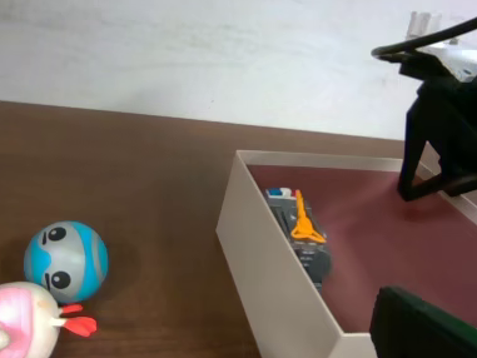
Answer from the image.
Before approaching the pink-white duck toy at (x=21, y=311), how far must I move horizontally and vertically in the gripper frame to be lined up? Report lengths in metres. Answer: Left: 0.092 metres; down: 0.106 metres
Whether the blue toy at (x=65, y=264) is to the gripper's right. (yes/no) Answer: No
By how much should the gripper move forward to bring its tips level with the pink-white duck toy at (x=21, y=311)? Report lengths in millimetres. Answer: About 102 millimetres
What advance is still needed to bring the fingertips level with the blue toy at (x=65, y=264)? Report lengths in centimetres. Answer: About 14.3 centimetres
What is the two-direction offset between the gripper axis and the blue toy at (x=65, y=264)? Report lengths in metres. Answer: Left: 0.077 metres; down: 0.105 metres
